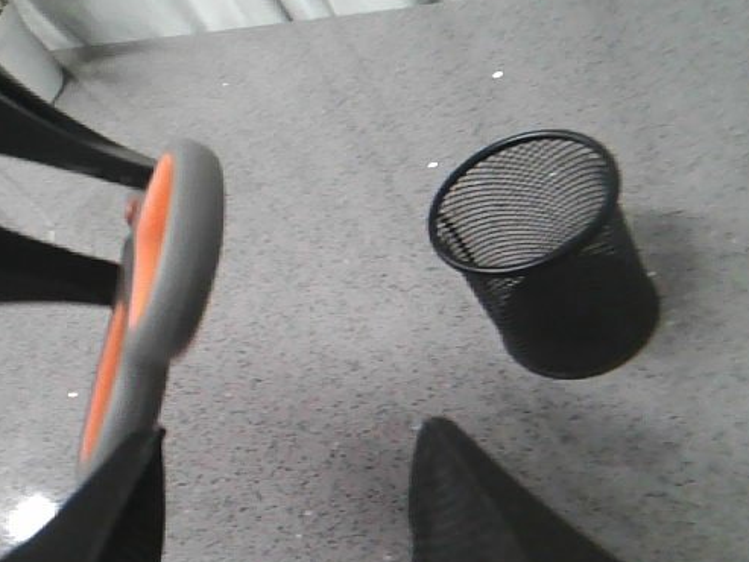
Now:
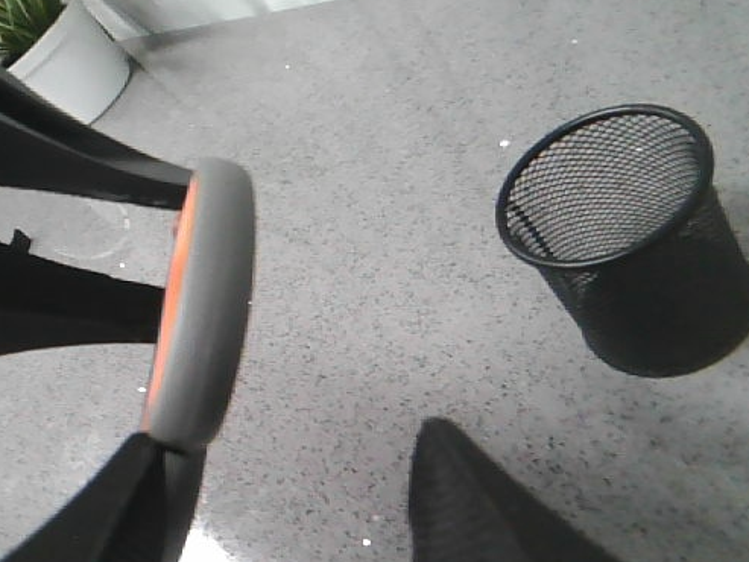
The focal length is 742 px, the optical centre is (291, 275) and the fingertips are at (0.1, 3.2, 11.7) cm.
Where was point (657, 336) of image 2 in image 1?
[568, 340]
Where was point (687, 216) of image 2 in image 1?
[597, 230]
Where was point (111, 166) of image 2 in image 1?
[86, 144]
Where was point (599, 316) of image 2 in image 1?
[518, 321]
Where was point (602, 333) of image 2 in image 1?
[520, 338]
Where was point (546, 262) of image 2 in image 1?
[472, 268]
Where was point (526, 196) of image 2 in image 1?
[454, 209]
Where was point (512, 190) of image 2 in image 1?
[442, 203]
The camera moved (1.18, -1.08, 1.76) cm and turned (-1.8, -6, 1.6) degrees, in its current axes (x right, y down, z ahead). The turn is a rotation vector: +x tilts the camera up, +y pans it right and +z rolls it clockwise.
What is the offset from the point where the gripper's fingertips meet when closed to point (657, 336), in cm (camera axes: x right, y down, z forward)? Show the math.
Match in image 1: (568, 340)
Lens distortion: small
Corrected for the turn = (568, 340) rotated by (1.8, 6, -1.6) degrees = (661, 310)
Shift in y = 310 - 336 = -26 px
Pixels from centre = 310 - 275 = 35 px
Depth = (focal length * move down - pixels from centre * move ahead) / shift = (742 * (-1.08) - 35 * 1.76) / (-26) = (-801.36 - 61.6) / (-26) = -862.96 / (-26) = 33.2 cm
Right of the camera ~ 16.2 cm
Down from the camera ~ 2.7 cm
Offset = (right, down, depth) - fingertips = (16.2, 2.7, 33.2) - (0.1, 3.2, 11.7) = (16.1, -0.5, 21.5) cm
Between the fingers? no
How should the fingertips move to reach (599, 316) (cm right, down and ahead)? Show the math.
Match in image 1: (518, 321)
Lens distortion: small
Corrected for the turn = (518, 321) rotated by (1.8, 6, -1.6) degrees = (607, 291)
Shift in y = 291 - 316 = -25 px
Pixels from centre = 291 - 275 = 16 px
Depth = (focal length * move down - pixels from centre * move ahead) / shift = (742 * (-1.08) - 16 * 1.76) / (-25) = (-801.36 - 28.16) / (-25) = -829.52 / (-25) = 33.2 cm
Right of the camera = (x - centre x) * depth / focal length = (599 - 291) * 33.2 / 742 = 13.8 cm
Down from the camera = (y - centre y) * depth / focal length = (316 - 275) * 33.2 / 742 = 1.8 cm
Offset = (right, down, depth) - fingertips = (13.8, 1.8, 33.2) - (0.1, 3.2, 11.7) = (13.7, -1.4, 21.5) cm
Between the fingers? no
